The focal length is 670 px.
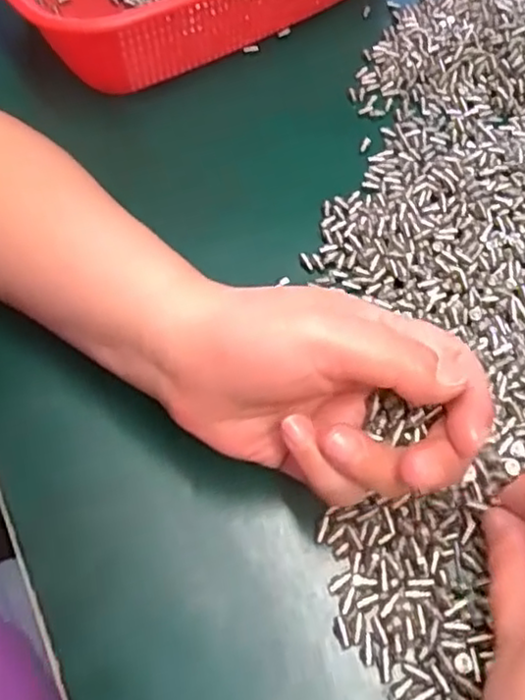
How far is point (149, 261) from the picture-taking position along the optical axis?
0.272m

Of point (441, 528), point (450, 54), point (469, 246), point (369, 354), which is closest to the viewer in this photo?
point (369, 354)

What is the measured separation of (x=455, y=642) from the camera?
27.3cm

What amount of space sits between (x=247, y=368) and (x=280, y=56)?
281 mm

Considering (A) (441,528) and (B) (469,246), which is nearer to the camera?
(A) (441,528)

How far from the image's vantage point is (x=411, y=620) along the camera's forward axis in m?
0.278

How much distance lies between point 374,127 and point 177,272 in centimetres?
18.5

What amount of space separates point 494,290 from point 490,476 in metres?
0.090

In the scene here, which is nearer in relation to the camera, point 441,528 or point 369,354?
point 369,354

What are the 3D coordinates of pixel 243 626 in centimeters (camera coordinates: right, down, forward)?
(-0.5, 9.7, 28.7)

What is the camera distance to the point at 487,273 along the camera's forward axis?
330 mm

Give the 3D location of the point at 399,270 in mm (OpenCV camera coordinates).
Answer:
(70, -43, 334)

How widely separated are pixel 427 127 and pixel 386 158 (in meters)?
0.037

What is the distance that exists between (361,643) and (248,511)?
63 millimetres

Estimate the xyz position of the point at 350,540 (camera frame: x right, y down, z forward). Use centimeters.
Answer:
(3.6, 6.9, 29.0)

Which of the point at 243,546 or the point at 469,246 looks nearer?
the point at 243,546

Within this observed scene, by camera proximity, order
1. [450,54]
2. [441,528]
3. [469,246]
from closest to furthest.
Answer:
[441,528] → [469,246] → [450,54]

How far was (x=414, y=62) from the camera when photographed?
0.399m

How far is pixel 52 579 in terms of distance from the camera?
305 millimetres

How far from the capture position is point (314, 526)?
0.296 m

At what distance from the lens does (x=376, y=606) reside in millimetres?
281

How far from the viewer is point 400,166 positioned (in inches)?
14.47

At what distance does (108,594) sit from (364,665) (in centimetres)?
10.1
